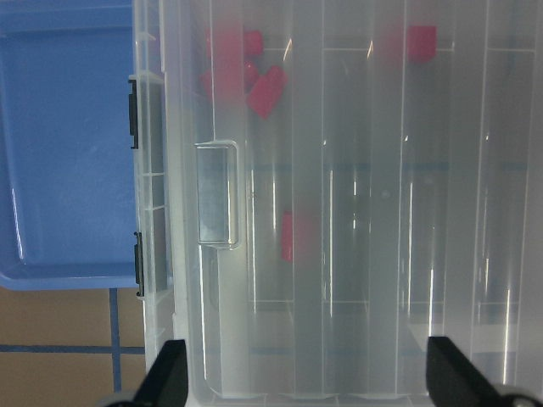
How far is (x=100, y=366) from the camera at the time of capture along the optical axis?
50.8 centimetres

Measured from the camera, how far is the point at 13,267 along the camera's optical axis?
0.478 meters

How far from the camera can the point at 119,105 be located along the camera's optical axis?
1.518 feet

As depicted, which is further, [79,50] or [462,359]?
[79,50]

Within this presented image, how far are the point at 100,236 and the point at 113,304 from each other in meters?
0.089

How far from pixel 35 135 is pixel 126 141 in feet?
0.365

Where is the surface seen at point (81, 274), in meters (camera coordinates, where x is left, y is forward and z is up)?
(0.231, 0.473, -0.083)

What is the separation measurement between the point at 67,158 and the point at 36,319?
8.30 inches

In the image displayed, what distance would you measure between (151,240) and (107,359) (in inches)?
11.36

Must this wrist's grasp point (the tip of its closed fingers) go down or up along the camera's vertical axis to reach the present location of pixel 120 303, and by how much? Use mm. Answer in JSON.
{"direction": "down", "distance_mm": 66}

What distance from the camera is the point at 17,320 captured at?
1.647 ft

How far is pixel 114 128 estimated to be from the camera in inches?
18.35

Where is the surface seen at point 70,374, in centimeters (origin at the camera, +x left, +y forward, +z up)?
(26.4, 51.0, -22.0)

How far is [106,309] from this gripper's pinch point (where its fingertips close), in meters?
0.411

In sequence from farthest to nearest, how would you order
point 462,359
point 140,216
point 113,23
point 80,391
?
point 80,391, point 113,23, point 140,216, point 462,359

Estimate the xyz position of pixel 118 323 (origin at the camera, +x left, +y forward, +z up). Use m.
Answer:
(0.197, 0.499, -0.150)

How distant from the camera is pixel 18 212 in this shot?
1.582ft

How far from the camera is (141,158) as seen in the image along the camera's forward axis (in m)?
0.301

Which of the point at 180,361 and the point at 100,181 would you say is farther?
the point at 100,181

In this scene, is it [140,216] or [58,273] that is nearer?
[140,216]

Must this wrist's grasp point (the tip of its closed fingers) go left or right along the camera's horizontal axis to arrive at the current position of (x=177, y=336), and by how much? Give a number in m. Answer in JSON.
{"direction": "left", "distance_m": 0.099}

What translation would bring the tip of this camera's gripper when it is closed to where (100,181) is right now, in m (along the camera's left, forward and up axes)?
(0.222, 0.315, 0.086)

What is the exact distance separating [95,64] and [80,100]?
0.149ft

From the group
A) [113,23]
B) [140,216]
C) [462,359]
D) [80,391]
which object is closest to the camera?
[462,359]

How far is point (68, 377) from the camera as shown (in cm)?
51.1

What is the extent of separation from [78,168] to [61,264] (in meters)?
0.122

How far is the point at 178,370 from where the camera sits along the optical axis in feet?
0.437
